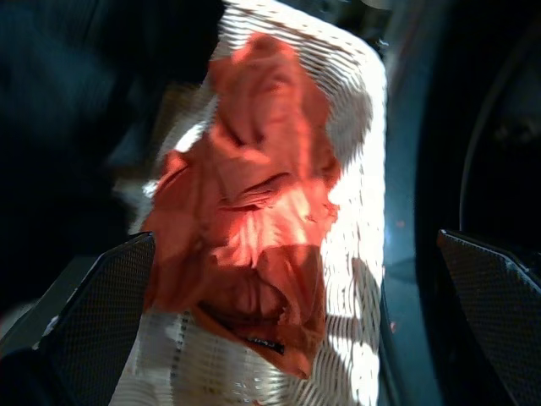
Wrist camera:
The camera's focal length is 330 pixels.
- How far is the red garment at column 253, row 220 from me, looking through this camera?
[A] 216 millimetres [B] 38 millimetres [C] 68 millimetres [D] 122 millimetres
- A
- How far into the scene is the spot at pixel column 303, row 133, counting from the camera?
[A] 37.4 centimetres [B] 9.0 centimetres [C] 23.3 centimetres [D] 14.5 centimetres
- C
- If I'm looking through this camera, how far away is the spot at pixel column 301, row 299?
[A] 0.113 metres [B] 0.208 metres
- B
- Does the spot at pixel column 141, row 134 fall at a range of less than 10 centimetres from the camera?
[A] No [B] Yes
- A
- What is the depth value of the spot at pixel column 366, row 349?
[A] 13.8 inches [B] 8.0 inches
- B
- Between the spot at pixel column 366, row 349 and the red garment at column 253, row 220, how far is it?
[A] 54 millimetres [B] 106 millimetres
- B
